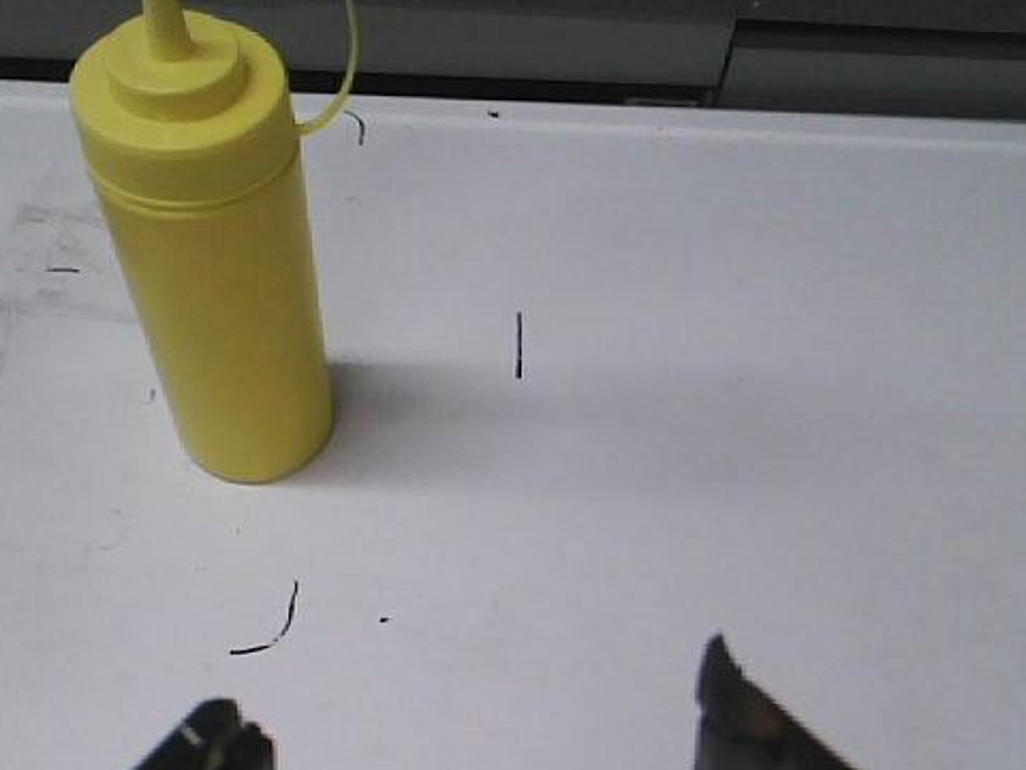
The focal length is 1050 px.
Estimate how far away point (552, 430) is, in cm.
43.5
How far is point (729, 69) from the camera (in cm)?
54.2
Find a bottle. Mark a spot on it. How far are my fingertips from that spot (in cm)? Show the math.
Where the fingertips would meet: at (484, 769), depth ≈ 11.7 cm
Bottle: at (180, 99), depth ≈ 28.2 cm
Ahead = object depth - fingertip depth = 28.2 - 11.7 = 16.5 cm
Right of the fingertips ≈ -7.7 cm
Down from the fingertips ≈ -13.3 cm
Distance = sqrt(ahead^2 + right^2 + down^2) = sqrt(16.5^2 + (-7.7)^2 + (-13.3)^2) = 22.5 cm
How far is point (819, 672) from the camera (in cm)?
37.6
